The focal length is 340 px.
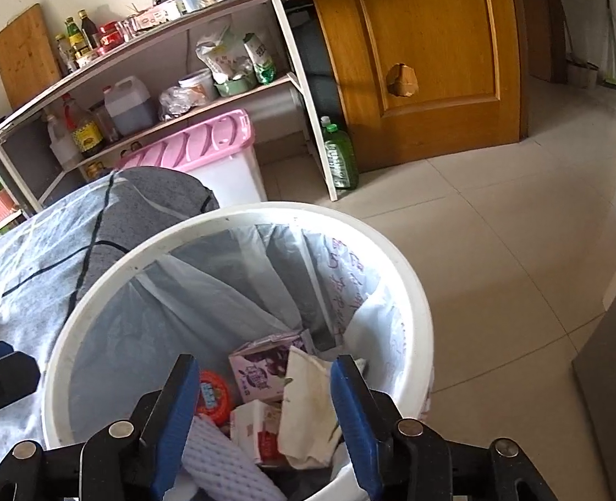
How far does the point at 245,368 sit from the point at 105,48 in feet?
4.107

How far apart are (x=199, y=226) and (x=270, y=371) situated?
13.9 cm

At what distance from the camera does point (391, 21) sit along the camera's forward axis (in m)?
0.906

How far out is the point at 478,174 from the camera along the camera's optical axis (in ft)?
3.676

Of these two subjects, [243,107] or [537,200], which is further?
[243,107]

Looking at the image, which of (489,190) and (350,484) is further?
(489,190)

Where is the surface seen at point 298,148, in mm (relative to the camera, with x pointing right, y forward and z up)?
(-32, 1443, 448)

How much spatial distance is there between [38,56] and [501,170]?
6.170 feet

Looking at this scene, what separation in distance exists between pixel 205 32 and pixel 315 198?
69.9 cm

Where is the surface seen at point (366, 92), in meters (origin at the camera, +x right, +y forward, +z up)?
(0.212, 1.069, 0.541)

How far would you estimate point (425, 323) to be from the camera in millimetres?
157

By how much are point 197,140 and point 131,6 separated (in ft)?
2.224

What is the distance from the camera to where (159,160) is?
1.008m

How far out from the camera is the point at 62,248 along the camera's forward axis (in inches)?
12.36

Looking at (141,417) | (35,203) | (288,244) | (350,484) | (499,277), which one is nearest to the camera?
(141,417)

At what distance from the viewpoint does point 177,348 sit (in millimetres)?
275

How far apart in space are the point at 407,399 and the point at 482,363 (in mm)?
633

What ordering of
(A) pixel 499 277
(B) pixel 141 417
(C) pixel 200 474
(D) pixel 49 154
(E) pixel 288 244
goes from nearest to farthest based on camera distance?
(B) pixel 141 417, (C) pixel 200 474, (E) pixel 288 244, (A) pixel 499 277, (D) pixel 49 154

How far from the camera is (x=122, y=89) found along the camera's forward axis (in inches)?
40.31

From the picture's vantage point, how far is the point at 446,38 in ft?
3.122

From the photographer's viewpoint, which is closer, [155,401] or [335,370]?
[155,401]

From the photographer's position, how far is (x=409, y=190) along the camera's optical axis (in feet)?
3.693

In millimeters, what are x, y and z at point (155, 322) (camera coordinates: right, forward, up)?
(-129, 263, -60)
